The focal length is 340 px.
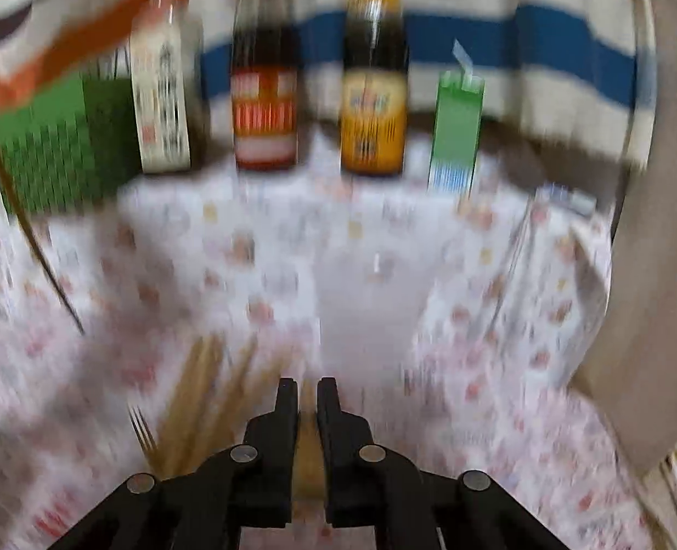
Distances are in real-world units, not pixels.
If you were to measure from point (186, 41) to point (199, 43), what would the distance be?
0.92 inches

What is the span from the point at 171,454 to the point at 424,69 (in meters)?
0.410

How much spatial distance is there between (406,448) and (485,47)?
37.6 centimetres

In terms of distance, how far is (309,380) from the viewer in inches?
11.02

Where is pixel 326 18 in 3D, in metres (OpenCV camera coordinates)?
(-0.005, -0.241, 0.248)

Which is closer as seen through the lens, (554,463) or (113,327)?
(554,463)

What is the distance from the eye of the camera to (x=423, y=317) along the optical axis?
0.348 metres

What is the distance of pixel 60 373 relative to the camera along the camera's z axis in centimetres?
24.3

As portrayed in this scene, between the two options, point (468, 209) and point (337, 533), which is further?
point (468, 209)

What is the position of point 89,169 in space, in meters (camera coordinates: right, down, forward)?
(-0.227, -0.105, 0.239)

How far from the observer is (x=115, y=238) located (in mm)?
300

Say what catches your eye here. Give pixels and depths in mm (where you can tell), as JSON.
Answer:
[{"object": "box", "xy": [58, 143], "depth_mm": 220}, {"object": "fork", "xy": [142, 434], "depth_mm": 207}, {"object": "tablecloth", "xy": [497, 341]}]

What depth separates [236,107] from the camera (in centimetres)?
27.3

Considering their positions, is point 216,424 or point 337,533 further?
point 216,424

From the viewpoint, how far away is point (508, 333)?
0.341m

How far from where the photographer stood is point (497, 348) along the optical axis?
357 mm

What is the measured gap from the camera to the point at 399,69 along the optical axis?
0.246 meters
